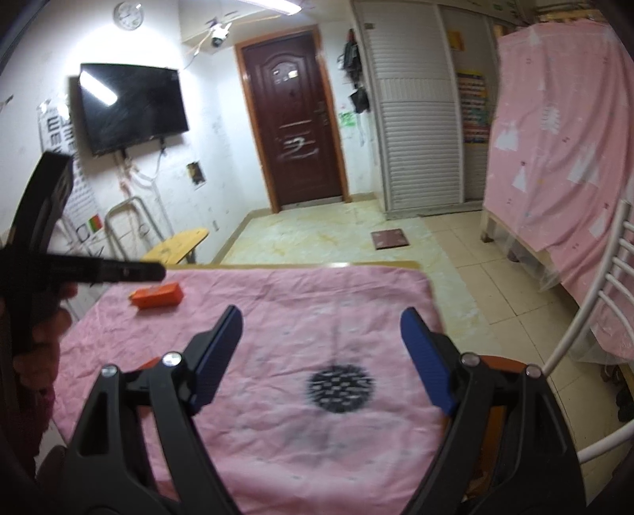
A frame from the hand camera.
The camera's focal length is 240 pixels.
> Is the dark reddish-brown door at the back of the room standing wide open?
No, the door is closed.
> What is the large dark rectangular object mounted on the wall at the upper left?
It is a flat-screen television.
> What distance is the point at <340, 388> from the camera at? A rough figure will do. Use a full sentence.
The distance between the lens and the point at <340, 388> is 17 centimetres.
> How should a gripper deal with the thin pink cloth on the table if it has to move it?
Pinch it gently by an edge and lift slowly, after clearing off the things resting on it so they don't fall.
